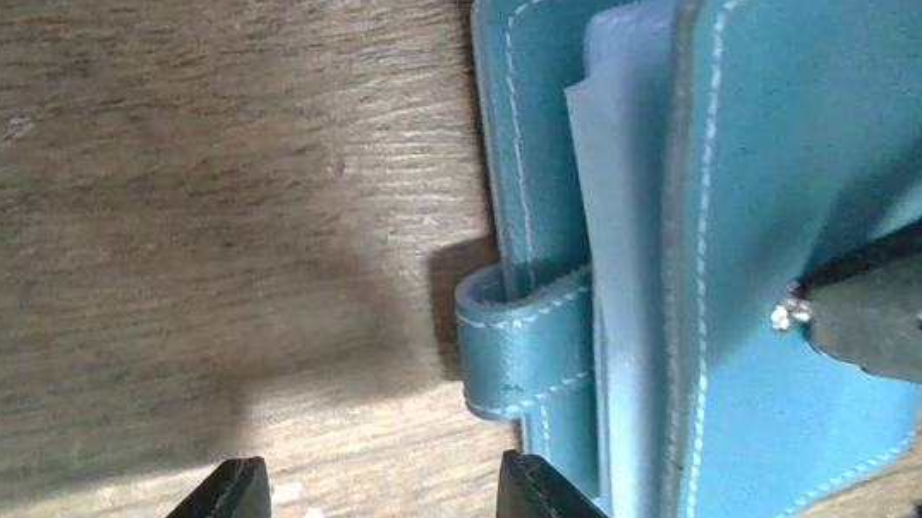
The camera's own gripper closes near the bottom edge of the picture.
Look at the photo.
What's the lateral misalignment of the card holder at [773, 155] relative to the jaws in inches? right 1.8in
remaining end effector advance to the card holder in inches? 0.2in
